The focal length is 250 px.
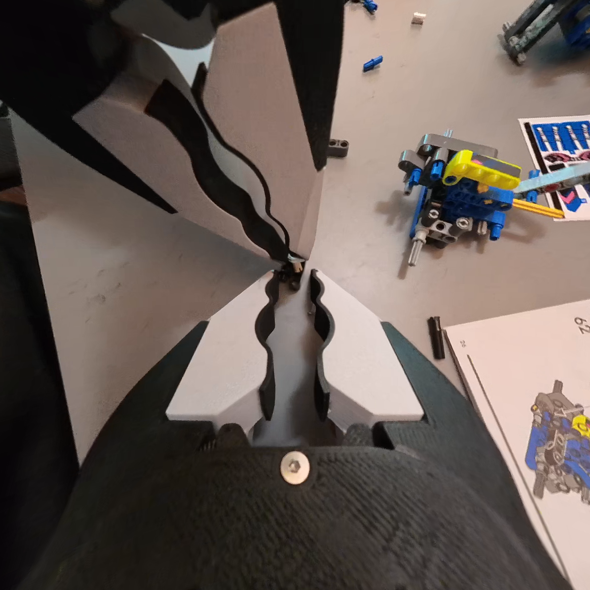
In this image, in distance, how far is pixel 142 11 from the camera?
6.5cm

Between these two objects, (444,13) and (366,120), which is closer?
(366,120)

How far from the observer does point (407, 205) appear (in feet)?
0.547

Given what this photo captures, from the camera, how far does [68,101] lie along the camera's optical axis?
66 millimetres

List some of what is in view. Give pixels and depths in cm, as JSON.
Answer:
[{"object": "sticker sheet", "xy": [555, 140], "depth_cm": 17.4}, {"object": "grey desk", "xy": [415, 287], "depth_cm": 15.1}, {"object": "open instruction book", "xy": [510, 367], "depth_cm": 13.4}]

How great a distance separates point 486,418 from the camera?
0.415ft

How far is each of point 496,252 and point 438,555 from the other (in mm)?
169

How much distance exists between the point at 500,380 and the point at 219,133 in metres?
0.172

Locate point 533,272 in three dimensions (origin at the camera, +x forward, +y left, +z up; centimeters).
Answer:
(15.0, -14.4, 1.4)

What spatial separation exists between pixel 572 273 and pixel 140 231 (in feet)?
0.902

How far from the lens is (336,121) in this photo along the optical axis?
0.620 feet

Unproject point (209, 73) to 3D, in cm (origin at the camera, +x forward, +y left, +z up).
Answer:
(6.0, 2.1, 5.4)

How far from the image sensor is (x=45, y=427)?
134 mm

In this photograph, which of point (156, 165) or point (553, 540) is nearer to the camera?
point (156, 165)

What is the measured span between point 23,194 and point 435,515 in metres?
0.427

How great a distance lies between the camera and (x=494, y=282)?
0.490 feet

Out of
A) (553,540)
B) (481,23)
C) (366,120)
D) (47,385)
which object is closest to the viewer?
(553,540)

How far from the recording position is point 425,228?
145 mm
